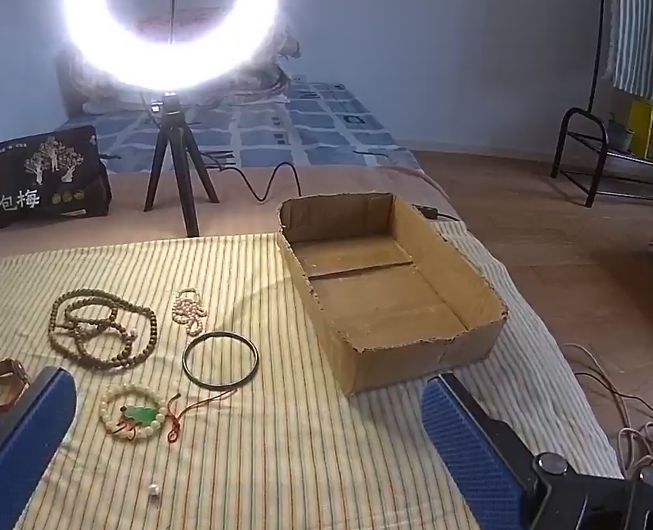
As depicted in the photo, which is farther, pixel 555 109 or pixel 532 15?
pixel 555 109

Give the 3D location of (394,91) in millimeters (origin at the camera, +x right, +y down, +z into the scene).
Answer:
(338, -781, 1783)

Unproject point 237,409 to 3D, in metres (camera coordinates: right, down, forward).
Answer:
(-0.071, 0.121, 0.329)

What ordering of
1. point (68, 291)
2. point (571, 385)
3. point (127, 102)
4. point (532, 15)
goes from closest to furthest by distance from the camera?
point (571, 385)
point (68, 291)
point (127, 102)
point (532, 15)

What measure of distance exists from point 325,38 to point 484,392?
65.20 inches

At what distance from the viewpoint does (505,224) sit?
4.528 feet

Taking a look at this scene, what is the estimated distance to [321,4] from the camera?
5.002 feet

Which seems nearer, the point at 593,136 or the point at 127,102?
the point at 127,102

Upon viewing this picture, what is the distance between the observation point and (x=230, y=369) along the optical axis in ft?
1.196

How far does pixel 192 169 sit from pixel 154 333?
1.510 ft

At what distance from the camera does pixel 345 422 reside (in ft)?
1.083

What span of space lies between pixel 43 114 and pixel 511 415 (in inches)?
51.66

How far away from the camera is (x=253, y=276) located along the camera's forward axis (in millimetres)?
477

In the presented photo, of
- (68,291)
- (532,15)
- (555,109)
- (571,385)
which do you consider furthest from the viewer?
(555,109)

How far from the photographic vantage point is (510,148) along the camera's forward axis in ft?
6.575

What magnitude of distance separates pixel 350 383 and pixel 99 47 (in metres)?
0.464

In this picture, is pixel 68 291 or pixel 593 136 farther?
pixel 593 136

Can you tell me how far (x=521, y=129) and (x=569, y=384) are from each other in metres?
1.926

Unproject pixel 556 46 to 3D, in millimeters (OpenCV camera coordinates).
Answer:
(1240, -1067, 1694)

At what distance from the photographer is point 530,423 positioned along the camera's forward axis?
334mm

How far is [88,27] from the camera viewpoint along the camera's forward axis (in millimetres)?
376

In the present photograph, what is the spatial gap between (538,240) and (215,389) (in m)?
1.278

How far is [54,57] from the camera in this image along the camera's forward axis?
97.8cm
